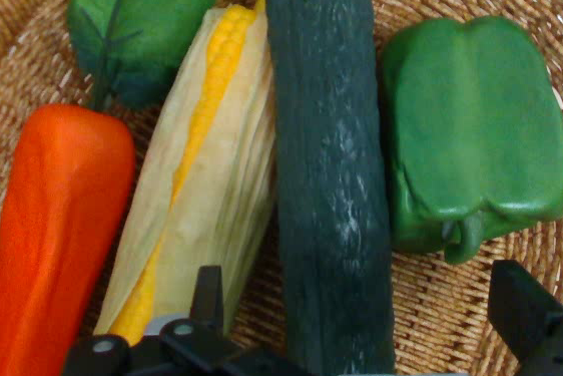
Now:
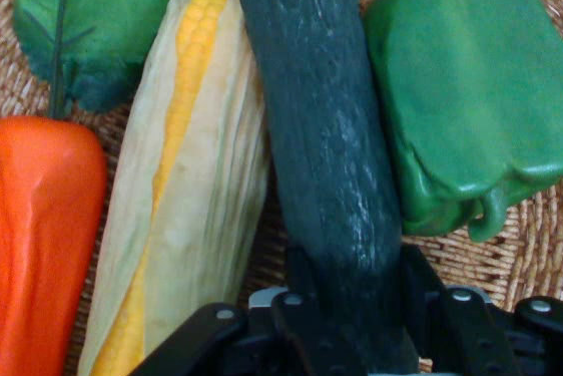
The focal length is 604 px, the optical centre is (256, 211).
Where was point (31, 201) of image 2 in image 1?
[67, 184]
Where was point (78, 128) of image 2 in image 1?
[114, 122]
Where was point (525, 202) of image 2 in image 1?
[513, 234]
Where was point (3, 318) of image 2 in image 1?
[28, 291]
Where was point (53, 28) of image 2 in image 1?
[105, 27]
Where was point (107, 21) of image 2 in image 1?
[154, 26]
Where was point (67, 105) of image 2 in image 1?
[107, 99]
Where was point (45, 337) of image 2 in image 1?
[64, 313]
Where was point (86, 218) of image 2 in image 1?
[114, 205]
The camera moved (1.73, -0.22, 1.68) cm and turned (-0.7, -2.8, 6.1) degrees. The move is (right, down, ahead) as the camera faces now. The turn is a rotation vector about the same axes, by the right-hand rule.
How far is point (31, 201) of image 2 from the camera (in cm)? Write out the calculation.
In image 1: (67, 184)
Lens distortion: small
Corrected for the turn = (67, 184) rotated by (0.7, 2.8, -6.1) degrees = (97, 195)
Disparity in x = 97 - 31 = 66 px
Pixels from centre = 97 - 256 = -159 px
Depth = (focal length × move right - pixels from centre × move ahead) / disparity = (604 × 1.73 - (-159) × 1.68) / 66 = (1044.92 - (-267.12)) / 66 = 1312.04 / 66 = 19.9 cm
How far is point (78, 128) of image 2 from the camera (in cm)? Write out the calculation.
In image 1: (114, 122)
Lens distortion: small
Corrected for the turn = (114, 122) rotated by (0.7, 2.8, -6.1) degrees = (136, 129)
Disparity in x = 136 - 78 = 58 px
Pixels from centre = 136 - 256 = -120 px
Depth = (focal length × move right - pixels from centre × move ahead) / disparity = (604 × 1.73 - (-120) × 1.68) / 58 = (1044.92 - (-201.6)) / 58 = 1246.52 / 58 = 21.5 cm
